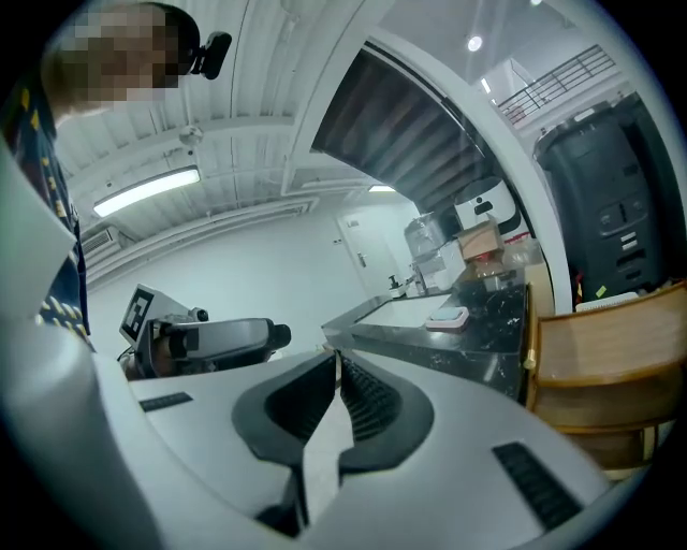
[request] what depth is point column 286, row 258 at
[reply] 2.70 m
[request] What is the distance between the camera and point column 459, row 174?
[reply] 1.81 m
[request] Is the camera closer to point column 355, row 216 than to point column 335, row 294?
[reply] no
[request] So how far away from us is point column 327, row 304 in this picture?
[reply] 2.83 m
